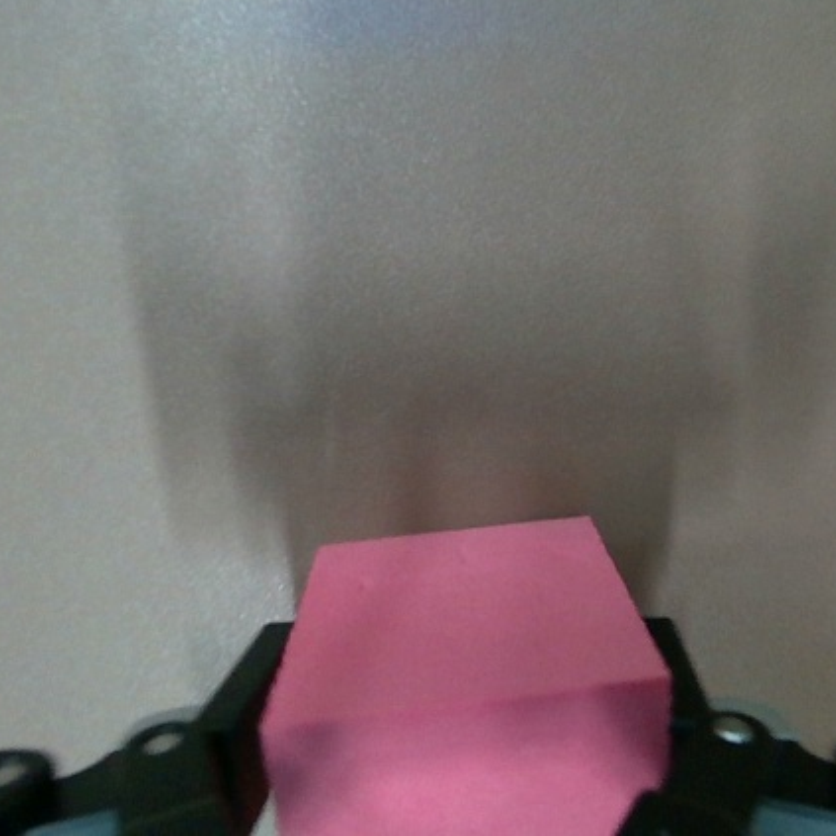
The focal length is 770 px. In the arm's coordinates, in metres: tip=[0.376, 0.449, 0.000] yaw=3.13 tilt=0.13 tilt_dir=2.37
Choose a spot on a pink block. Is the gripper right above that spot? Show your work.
Pink block: at (473, 678)
Spot straight below the gripper: (470, 643)
Offset right in the picture ≈ -0.001 m
Offset up in the picture ≈ 0.022 m, ignoring height (the point only appears below the landing spot because of the viewpoint)
Picture right, in the arm's axes = (cos(yaw), sin(yaw)) = (cos(3.13), sin(3.13)) = (-1.000, 0.012)
Picture up, in the arm's axes = (-sin(yaw), cos(yaw)) = (-0.012, -1.000)
Move = offset right * picture right + offset up * picture up = -0.001 * (-1.000, 0.012) + 0.022 * (-0.012, -1.000) = (0.001, -0.022) m
Target = tip + move = (0.376, 0.449) + (0.001, -0.022) = (0.377, 0.427) m
Length of the move = sqrt(0.001^2 + (-0.022)^2) = 0.022 m
Lined up (within 0.02 m)? 0.022 >= 0.02, so no
